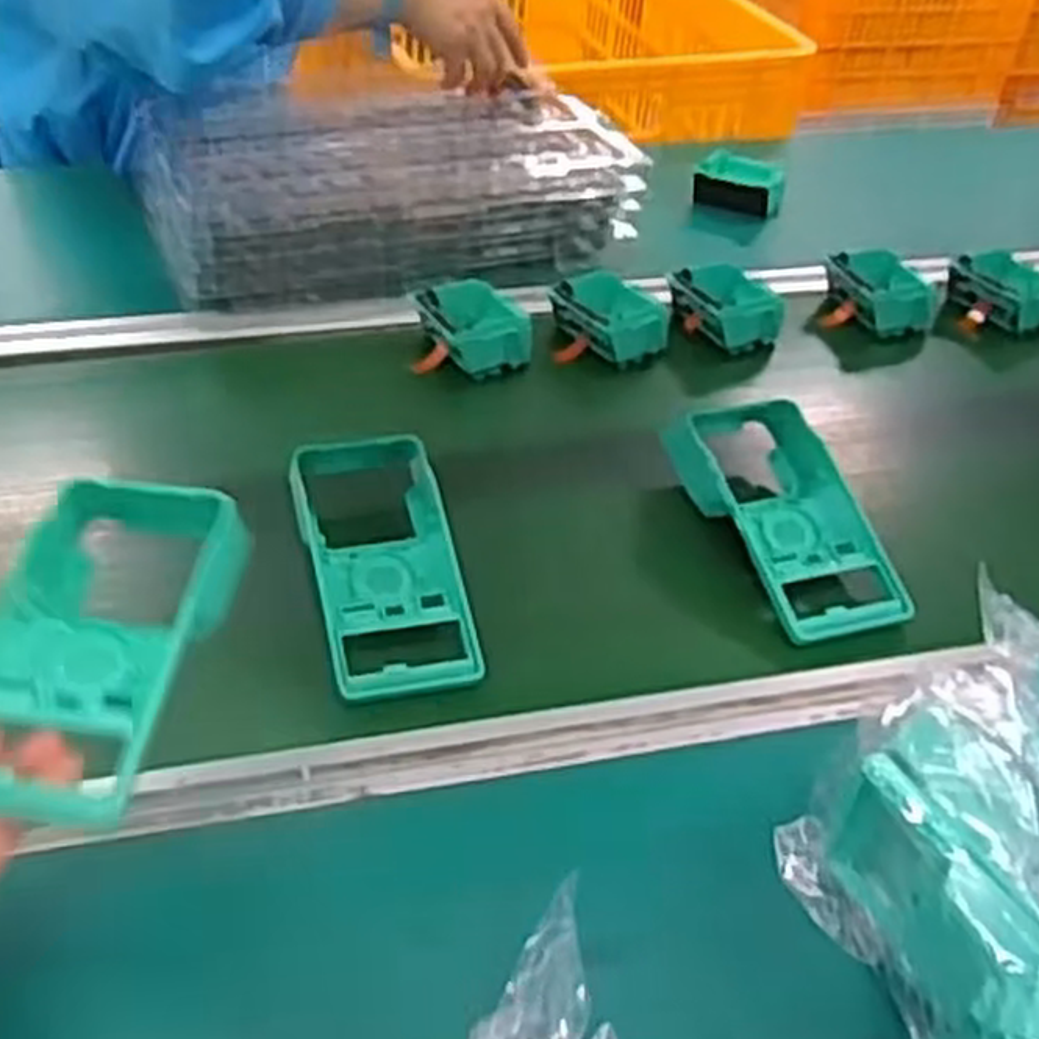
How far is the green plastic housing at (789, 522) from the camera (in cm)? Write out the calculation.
Edges: (715, 409), (849, 639)
Actual span: about 16.3 cm
Span in the image = sqrt((849 - 715)^2 + (639 - 409)^2) = 266 px
Focal length: about 1190 px
Distance from the camera = focal length * actual span / span in the image = 1190 * 16.3 / 266 = 72.9 cm
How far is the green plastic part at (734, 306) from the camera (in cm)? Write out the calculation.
Edges: (671, 306), (786, 307)
Actual span: about 9.0 cm
Span in the image = sqrt((786 - 671)^2 + (307 - 306)^2) = 115 px
Distance from the camera = focal length * actual span / span in the image = 1190 * 9.0 / 115 = 93.1 cm
